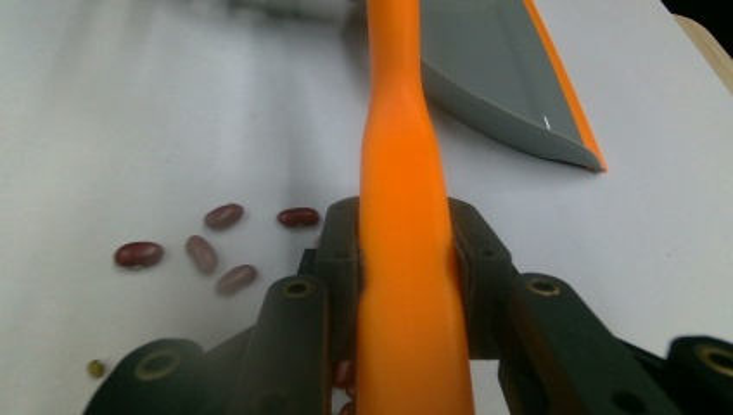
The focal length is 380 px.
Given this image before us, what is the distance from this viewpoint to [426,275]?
0.260 feet

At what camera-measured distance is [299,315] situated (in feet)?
0.211

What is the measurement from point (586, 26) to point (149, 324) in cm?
37.0

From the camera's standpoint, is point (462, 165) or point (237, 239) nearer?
point (237, 239)

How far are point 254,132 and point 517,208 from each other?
0.133m

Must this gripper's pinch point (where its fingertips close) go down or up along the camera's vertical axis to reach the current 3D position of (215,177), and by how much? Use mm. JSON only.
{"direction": "up", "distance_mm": 21}

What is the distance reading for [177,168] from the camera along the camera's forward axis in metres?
0.154

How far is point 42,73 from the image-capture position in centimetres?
16.1

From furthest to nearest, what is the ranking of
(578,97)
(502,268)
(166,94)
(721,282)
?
(578,97) > (721,282) > (166,94) > (502,268)

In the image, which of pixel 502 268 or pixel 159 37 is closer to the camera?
pixel 502 268

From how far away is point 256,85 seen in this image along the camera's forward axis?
0.188m

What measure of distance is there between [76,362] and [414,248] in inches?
4.30

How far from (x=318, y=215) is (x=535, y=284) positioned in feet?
0.329

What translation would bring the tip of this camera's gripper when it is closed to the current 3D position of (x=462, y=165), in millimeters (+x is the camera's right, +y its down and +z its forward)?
(41, -30, 81)

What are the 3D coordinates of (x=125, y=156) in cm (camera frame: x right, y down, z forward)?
(-9.7, -2.1, 15.1)

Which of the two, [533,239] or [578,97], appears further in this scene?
[578,97]

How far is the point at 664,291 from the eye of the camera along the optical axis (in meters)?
0.182

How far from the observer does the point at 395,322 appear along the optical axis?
0.245 feet

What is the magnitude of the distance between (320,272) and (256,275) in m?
0.069

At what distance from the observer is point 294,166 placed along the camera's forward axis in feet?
0.553

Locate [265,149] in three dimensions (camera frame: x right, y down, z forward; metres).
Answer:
(-0.045, -0.026, 0.170)

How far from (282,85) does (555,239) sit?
0.157m

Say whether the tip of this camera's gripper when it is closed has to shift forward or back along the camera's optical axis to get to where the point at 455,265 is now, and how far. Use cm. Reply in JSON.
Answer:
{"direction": "back", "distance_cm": 3.1}

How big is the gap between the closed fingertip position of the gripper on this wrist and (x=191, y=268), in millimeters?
76

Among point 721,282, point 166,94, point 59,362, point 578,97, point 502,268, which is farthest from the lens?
point 578,97

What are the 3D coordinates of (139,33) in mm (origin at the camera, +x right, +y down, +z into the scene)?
(-113, -87, 187)

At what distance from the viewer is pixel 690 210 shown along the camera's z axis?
0.219 metres
